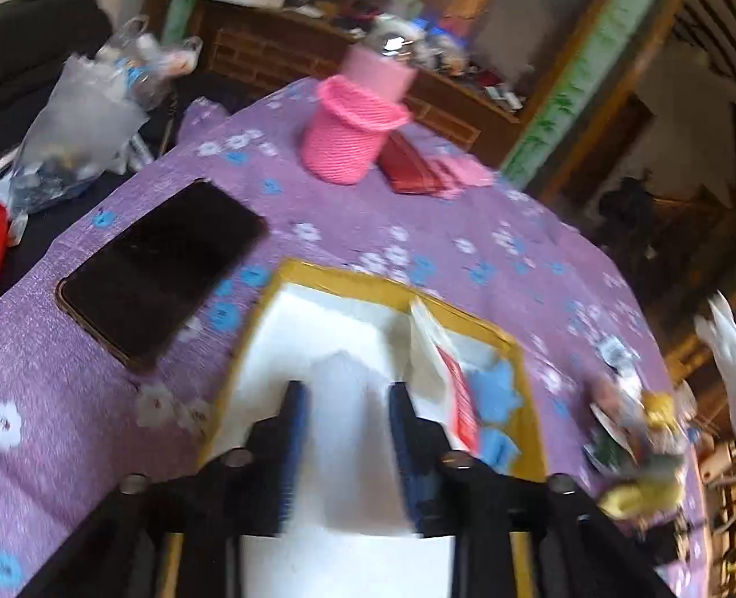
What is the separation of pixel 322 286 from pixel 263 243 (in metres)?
0.067

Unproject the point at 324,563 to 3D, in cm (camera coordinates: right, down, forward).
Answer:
(-1.9, 13.2, 13.8)

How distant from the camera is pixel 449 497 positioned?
0.070 metres

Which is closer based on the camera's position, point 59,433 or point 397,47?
point 59,433

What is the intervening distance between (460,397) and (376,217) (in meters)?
0.220

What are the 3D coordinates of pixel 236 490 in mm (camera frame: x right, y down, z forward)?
(-29, 43, 67)

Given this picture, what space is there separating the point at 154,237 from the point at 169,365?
0.291ft

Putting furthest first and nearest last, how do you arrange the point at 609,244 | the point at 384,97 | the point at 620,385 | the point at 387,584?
the point at 609,244
the point at 620,385
the point at 384,97
the point at 387,584

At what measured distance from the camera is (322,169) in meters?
0.349

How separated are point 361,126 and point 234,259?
0.181 metres

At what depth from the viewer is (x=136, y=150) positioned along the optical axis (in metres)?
0.722

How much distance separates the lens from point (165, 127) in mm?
758

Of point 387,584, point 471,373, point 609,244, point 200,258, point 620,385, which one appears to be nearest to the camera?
point 387,584

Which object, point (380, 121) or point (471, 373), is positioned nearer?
point (471, 373)

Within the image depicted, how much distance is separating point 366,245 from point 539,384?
0.210 metres

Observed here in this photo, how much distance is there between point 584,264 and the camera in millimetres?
606

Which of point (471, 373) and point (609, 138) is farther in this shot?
point (609, 138)

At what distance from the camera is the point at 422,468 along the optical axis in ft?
0.261

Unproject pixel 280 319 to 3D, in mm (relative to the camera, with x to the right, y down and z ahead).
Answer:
(-55, 13, 218)

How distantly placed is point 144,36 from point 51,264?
106.7 cm

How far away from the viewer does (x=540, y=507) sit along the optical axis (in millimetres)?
63

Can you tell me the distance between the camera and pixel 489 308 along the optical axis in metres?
0.340

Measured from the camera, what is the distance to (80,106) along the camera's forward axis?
1.452 ft
